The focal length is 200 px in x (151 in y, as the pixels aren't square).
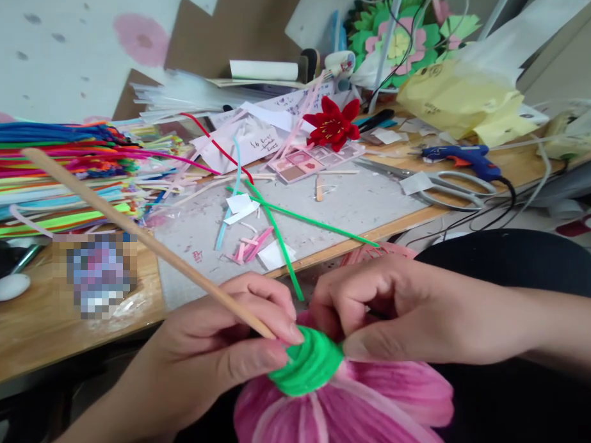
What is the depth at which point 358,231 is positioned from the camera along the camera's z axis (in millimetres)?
306

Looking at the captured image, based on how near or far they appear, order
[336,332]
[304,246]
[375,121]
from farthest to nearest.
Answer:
1. [375,121]
2. [304,246]
3. [336,332]

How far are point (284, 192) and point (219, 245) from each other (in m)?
0.17

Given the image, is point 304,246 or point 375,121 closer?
point 304,246

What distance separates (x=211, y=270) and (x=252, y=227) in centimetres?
10.5

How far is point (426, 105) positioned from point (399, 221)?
1.121 feet

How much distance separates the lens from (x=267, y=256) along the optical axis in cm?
28.9

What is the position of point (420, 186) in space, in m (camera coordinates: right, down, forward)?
(0.202, -0.076, 0.330)

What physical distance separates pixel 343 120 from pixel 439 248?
1.177 ft

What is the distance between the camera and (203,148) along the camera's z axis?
15.16 inches

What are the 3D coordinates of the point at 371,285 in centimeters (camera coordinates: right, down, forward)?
(4.2, 4.8, 11.4)

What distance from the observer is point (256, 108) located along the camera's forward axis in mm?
448

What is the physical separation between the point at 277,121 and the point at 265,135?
9.0 centimetres

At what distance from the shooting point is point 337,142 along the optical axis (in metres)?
0.42

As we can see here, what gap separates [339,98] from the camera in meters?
0.51

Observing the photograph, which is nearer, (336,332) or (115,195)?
(336,332)

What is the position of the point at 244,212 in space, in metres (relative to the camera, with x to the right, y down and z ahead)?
(-0.091, -0.022, 0.349)

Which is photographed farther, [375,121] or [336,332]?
[375,121]

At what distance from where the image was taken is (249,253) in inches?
11.55

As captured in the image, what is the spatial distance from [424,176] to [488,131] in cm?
18.9

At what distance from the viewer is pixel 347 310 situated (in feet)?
0.38

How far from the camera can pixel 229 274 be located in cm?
28.4

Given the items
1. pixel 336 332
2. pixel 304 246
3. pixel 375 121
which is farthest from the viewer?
pixel 375 121
